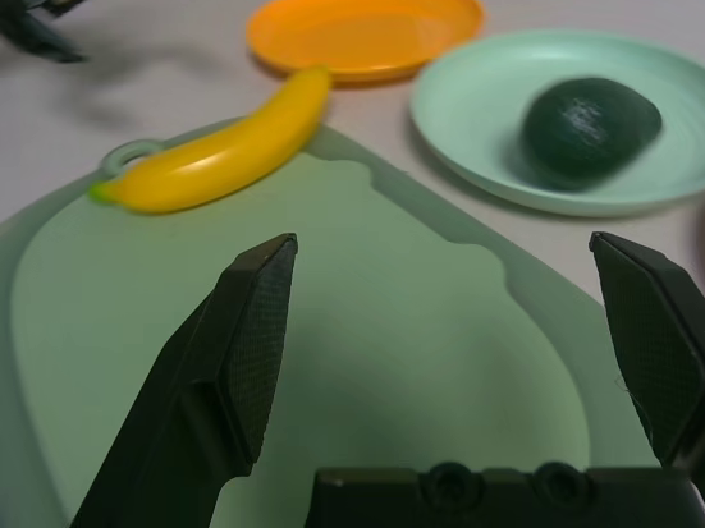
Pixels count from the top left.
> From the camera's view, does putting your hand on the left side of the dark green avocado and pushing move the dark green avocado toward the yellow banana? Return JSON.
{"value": "no"}
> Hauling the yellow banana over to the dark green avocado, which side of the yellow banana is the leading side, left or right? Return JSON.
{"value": "right"}
